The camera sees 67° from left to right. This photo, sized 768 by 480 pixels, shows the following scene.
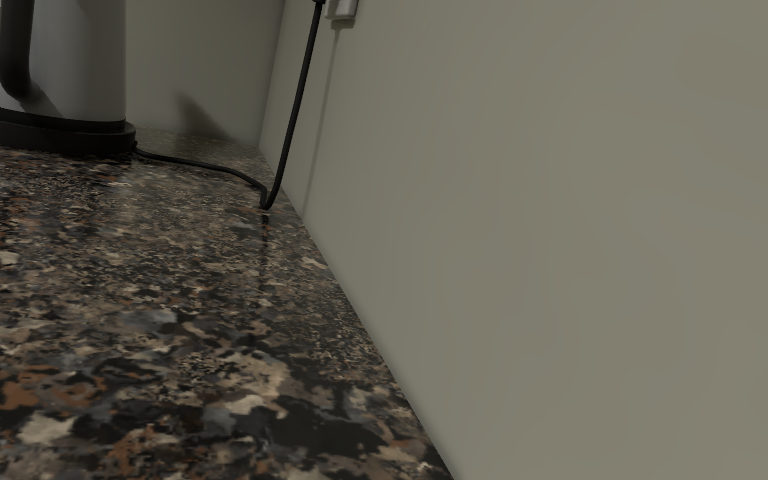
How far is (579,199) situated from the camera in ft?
0.594

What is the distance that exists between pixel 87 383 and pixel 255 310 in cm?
10.9

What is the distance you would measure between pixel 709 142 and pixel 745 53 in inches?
0.83

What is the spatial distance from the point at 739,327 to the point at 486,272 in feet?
0.350

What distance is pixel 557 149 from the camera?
0.639 ft

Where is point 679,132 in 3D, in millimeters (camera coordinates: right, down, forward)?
(76, -28, 149)

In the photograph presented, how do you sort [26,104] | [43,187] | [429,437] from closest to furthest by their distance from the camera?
[429,437]
[43,187]
[26,104]

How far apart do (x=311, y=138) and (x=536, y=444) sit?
0.411 meters

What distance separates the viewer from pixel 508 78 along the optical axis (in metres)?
0.230

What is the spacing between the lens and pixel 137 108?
0.801 meters

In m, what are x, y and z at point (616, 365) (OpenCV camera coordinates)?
(0.064, 0.034, 0.158)

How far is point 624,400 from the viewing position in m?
0.154

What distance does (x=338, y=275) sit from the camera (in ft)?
1.336

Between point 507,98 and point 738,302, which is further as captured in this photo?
point 507,98

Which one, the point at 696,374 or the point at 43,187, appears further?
the point at 43,187

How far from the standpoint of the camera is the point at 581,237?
178 mm

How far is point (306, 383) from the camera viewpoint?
0.870ft

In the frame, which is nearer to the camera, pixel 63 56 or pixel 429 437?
pixel 429 437

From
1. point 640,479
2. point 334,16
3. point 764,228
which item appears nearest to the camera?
point 764,228

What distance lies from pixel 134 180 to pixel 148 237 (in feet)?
0.500

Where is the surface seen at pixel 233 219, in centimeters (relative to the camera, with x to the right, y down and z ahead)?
(-12.5, -1.7, 48.1)

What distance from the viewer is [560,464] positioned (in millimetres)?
173

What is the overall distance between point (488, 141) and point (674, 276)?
4.34 inches
